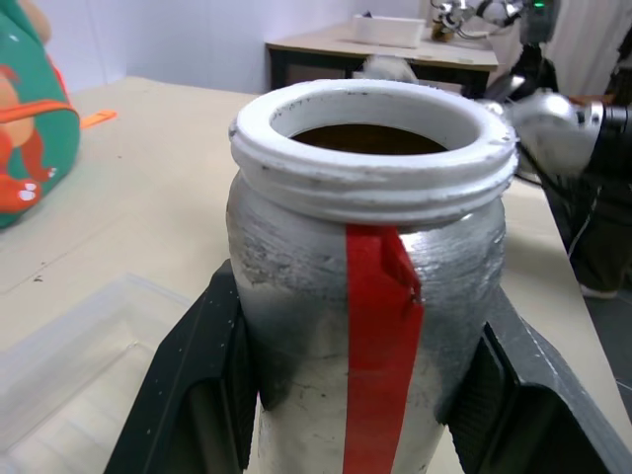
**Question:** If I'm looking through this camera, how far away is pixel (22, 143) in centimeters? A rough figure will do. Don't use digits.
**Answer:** thirty-three centimetres

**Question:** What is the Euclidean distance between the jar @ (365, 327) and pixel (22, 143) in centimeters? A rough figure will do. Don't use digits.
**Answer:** thirty-nine centimetres

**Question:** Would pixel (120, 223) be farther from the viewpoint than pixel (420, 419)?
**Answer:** yes

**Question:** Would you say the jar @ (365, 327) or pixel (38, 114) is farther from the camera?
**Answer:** pixel (38, 114)

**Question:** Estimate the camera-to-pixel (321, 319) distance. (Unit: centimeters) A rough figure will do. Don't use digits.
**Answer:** six centimetres

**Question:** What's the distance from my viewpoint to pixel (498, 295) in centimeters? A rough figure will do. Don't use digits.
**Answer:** seven centimetres

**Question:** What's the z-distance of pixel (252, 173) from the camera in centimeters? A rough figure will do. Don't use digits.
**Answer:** six centimetres

